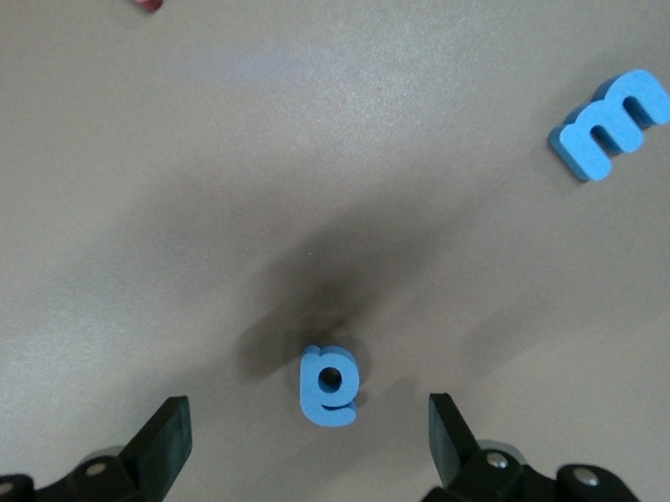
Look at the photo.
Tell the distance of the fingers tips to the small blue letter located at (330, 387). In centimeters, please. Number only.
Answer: 1.5
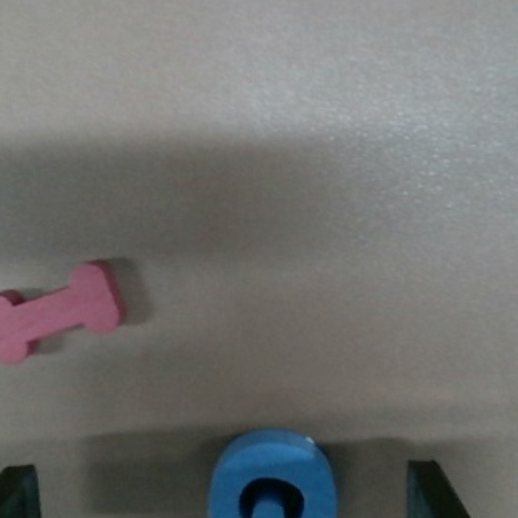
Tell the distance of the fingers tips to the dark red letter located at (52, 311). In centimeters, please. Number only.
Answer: 6.2
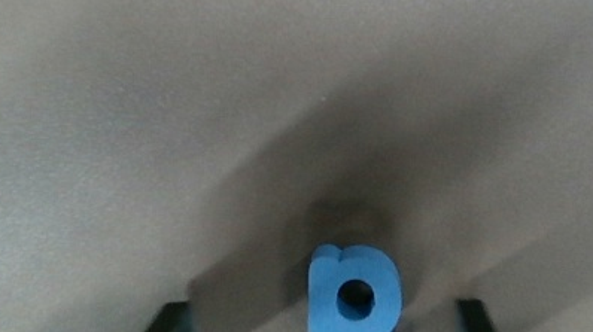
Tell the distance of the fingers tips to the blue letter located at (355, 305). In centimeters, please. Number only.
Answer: 2.7
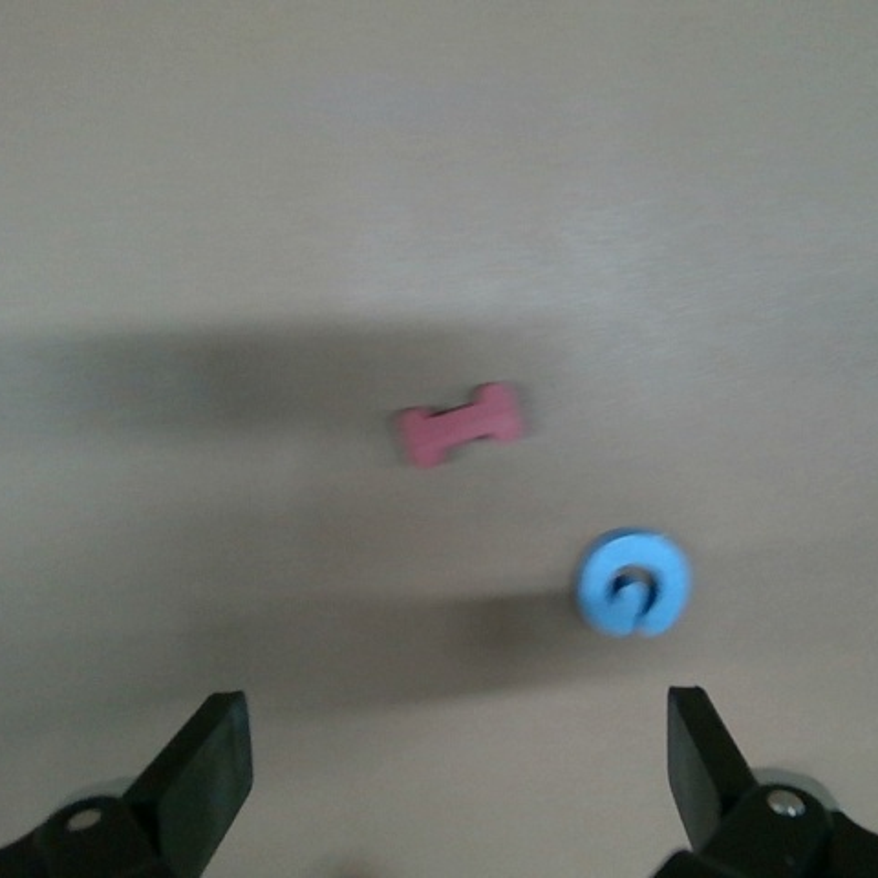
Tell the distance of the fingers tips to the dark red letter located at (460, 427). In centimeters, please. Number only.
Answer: 7.4
